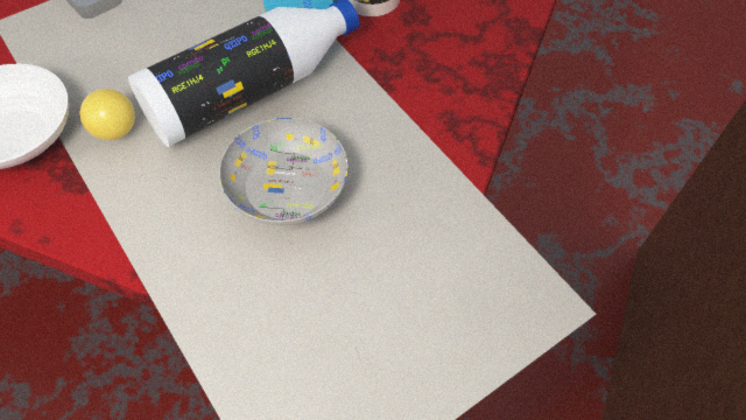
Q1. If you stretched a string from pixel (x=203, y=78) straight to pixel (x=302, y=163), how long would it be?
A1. 10 cm

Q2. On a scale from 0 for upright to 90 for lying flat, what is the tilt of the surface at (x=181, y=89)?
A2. 55°

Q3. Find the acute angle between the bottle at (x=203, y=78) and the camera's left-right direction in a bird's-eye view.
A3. 36°

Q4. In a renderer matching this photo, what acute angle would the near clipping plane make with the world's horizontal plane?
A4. 33°

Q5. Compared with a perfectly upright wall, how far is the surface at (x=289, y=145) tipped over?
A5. 49°

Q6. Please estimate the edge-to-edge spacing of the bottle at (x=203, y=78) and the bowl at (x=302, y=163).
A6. 3 cm

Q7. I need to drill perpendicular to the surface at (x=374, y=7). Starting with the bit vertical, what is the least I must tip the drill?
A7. 89°

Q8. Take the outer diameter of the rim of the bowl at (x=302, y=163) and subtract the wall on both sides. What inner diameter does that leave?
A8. 10 cm

